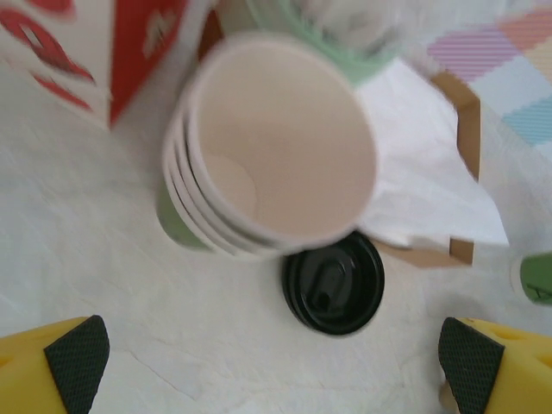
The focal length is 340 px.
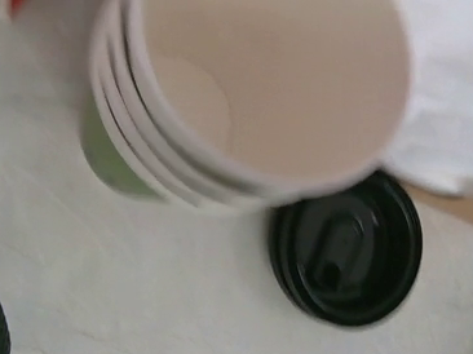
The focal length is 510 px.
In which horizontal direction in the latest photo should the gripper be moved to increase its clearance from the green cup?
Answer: right
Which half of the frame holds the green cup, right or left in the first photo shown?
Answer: left
